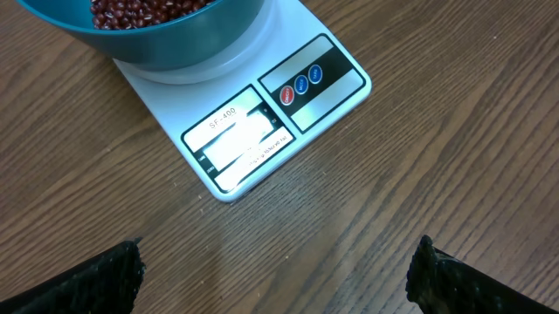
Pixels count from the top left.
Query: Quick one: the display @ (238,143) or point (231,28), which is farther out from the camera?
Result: display @ (238,143)
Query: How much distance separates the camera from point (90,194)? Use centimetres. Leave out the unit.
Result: 22.1
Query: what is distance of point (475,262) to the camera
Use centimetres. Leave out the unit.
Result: 20.1
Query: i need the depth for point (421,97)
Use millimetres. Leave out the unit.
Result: 235
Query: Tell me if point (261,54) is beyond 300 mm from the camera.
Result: No
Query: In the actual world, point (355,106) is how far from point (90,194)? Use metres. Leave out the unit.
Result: 0.224
